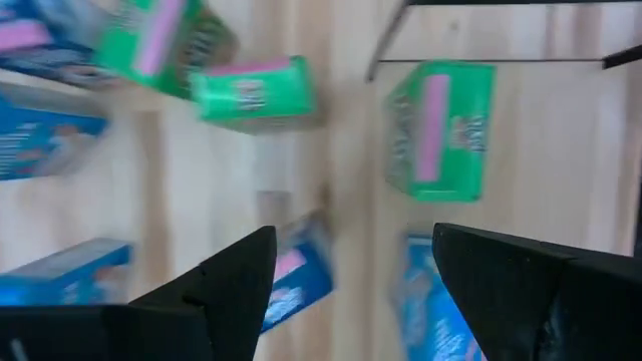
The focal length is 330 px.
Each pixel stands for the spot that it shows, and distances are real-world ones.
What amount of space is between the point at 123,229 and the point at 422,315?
0.320 metres

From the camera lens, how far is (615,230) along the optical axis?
1.104ft

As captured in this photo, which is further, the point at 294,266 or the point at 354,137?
the point at 354,137

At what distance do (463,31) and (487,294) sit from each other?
1.057 ft

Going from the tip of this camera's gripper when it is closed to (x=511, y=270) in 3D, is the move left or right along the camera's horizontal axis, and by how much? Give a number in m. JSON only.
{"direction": "right", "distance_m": 0.030}

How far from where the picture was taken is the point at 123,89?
1.106ft

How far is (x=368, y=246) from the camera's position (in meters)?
0.346

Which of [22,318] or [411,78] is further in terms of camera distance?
[411,78]

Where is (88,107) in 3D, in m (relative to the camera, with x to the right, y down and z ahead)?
(-0.238, -0.077, 0.326)

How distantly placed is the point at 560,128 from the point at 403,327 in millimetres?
238

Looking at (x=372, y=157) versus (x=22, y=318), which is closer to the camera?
(x=22, y=318)

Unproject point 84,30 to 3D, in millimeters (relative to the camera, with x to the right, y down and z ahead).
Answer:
(-172, -110, 231)

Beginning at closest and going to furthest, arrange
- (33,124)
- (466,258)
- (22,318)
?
(22,318) → (466,258) → (33,124)

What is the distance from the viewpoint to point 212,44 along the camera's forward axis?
0.890 ft

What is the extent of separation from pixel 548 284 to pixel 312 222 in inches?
10.10

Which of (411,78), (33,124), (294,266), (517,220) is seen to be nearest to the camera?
(411,78)

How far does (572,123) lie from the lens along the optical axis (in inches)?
11.98

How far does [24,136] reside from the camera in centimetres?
26.0

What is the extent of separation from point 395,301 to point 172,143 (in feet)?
0.893

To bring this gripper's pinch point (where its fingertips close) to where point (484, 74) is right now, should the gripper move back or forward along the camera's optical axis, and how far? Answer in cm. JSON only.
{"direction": "forward", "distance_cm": 5.3}

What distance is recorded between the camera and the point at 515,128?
0.306 metres

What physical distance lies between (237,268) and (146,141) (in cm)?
32.4

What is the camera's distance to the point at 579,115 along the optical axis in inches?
11.91

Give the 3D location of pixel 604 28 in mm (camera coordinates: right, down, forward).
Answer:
(279, -154, 320)

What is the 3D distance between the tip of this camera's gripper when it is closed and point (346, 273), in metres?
0.255

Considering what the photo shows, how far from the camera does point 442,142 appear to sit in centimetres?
16.7

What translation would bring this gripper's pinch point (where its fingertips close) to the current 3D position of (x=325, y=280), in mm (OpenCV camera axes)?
(-9, 49, 120)
